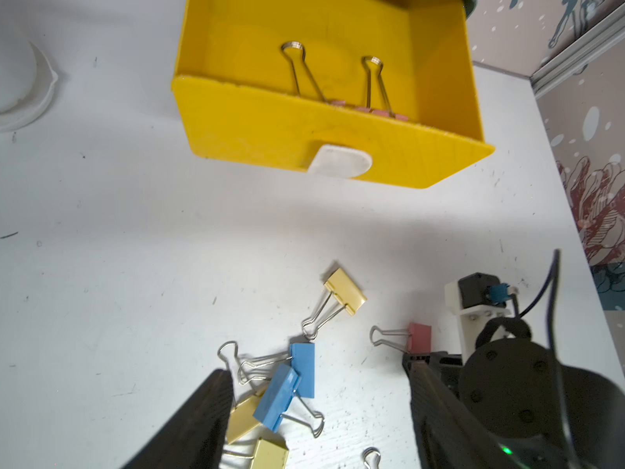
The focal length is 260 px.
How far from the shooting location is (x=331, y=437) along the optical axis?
0.963 feet

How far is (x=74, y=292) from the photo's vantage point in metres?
0.261

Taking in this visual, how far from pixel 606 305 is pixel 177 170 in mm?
824

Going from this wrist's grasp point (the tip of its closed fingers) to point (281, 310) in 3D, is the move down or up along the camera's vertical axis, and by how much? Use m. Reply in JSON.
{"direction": "down", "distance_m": 0.035}

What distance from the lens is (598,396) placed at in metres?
0.119

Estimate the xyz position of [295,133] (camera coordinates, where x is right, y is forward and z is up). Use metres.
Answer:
(-0.009, 0.146, 0.053)

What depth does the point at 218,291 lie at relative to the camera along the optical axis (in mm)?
297

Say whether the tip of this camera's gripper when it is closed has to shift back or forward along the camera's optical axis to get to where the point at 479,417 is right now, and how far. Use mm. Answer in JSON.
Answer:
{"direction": "forward", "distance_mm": 50}

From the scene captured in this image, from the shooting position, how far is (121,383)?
0.255m

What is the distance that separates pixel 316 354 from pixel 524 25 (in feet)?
2.395

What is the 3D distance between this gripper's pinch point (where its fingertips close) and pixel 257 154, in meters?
0.126

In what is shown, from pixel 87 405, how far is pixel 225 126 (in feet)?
0.888

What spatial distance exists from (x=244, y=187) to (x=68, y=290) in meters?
0.196

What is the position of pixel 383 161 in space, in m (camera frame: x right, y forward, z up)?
(0.048, 0.174, 0.046)

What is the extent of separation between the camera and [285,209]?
1.123ft

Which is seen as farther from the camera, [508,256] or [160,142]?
[508,256]

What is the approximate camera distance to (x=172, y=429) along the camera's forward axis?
68 millimetres

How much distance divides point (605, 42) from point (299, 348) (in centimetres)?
81.9

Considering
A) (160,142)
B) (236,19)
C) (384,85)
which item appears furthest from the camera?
(160,142)

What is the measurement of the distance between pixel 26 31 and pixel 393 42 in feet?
1.344

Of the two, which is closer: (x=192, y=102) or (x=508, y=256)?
(x=192, y=102)

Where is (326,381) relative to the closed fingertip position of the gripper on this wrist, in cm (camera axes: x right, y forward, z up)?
(1.3, 21.0, -11.0)

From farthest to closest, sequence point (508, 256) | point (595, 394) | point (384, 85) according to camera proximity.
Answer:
point (508, 256), point (384, 85), point (595, 394)

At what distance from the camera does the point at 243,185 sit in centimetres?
33.4

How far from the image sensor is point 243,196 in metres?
0.331

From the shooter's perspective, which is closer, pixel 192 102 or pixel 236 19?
pixel 192 102

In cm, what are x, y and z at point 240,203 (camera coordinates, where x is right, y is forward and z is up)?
(-8.9, 32.8, 3.6)
